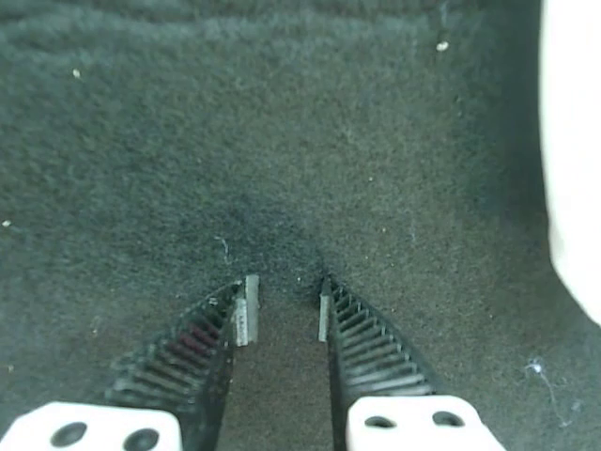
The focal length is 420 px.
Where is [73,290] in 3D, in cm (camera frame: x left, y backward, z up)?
(7.5, -14.2, -2.3)

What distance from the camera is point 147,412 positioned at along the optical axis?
0.243 feet

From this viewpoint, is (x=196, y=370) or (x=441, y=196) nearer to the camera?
(x=196, y=370)

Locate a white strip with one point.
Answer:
[573, 141]

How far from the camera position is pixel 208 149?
13.9cm

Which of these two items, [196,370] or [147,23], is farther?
[147,23]

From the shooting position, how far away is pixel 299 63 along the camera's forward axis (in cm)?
13.3

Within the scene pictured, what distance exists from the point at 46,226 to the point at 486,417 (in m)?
0.18

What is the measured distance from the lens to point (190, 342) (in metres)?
0.10

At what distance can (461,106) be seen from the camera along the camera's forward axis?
14.3 centimetres

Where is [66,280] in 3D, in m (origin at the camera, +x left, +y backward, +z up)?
(0.077, -0.141, -0.019)

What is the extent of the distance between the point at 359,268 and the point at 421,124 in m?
0.05

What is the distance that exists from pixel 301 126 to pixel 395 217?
0.05m

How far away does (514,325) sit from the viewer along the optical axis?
0.16 m

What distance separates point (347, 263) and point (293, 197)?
0.101 ft

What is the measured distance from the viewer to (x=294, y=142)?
0.14m

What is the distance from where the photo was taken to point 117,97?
0.13 m
